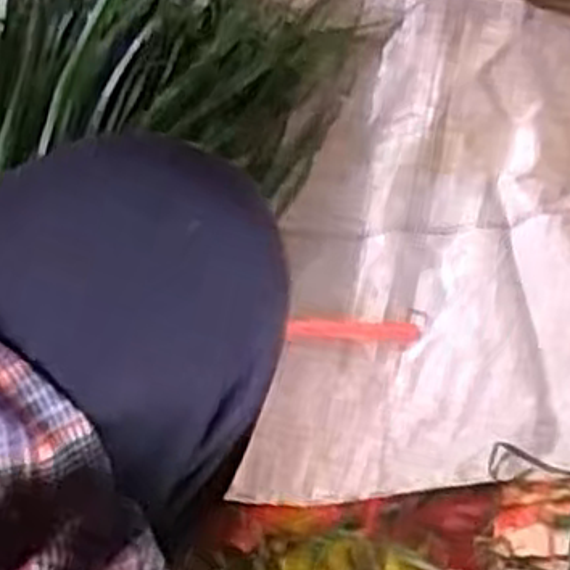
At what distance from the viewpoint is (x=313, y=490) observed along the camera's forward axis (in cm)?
76.6

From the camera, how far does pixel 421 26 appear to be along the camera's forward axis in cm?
103.1

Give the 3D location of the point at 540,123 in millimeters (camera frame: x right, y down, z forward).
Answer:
(204, -129, 919)

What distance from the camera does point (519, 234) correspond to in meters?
0.861

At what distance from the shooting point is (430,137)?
95.3 centimetres

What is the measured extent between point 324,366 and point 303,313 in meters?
0.057

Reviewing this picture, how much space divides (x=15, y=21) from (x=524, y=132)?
1.450 feet

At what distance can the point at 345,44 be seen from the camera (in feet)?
3.433

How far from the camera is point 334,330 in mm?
864

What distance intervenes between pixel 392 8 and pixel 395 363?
37.6 centimetres

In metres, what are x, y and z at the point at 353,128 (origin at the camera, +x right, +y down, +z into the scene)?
(0.059, -0.134, 0.986)

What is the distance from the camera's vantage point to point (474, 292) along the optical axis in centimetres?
84.8

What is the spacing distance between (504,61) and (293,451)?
407 mm

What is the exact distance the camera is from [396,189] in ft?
3.090

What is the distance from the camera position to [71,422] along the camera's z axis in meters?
0.388

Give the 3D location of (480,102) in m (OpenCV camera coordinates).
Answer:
(0.163, -0.151, 0.954)

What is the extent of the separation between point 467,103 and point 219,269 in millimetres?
601

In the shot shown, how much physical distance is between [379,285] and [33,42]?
368 mm
